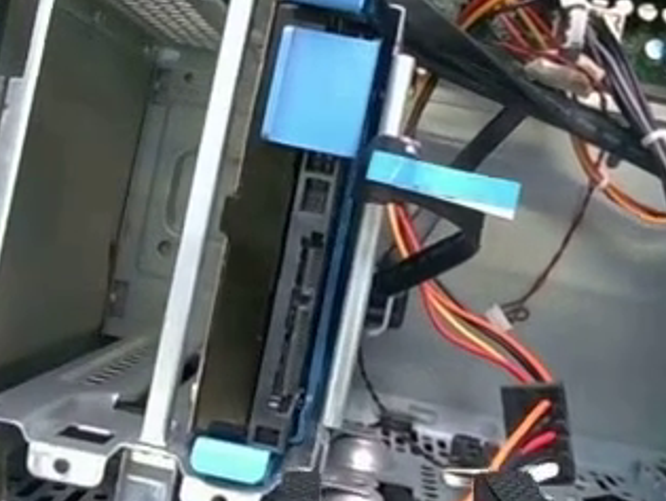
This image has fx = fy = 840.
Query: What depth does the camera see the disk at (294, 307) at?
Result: 190 millimetres.
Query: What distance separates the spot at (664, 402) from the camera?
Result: 335 millimetres.
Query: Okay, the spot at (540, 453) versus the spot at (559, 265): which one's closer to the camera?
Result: The spot at (540, 453).
